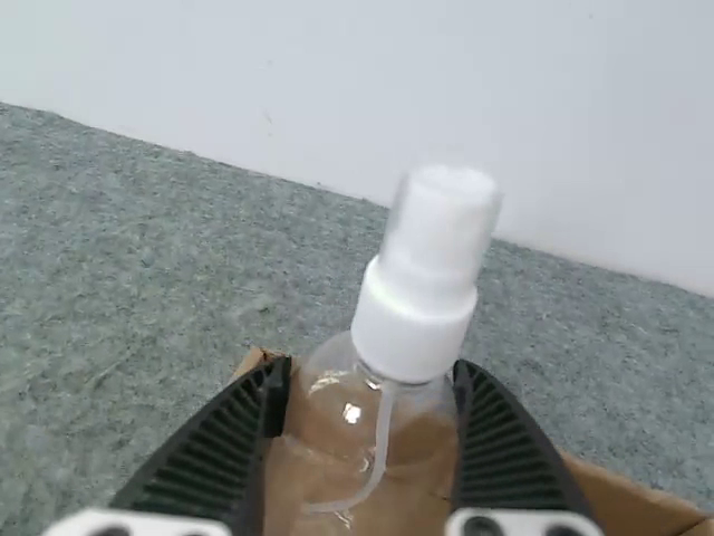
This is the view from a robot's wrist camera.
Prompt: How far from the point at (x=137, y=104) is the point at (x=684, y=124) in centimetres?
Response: 31 cm.

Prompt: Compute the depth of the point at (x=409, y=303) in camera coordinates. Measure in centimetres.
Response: 10 cm.

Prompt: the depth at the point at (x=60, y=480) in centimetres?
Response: 18 cm.

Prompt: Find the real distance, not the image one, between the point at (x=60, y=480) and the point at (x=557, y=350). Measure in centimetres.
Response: 23 cm.

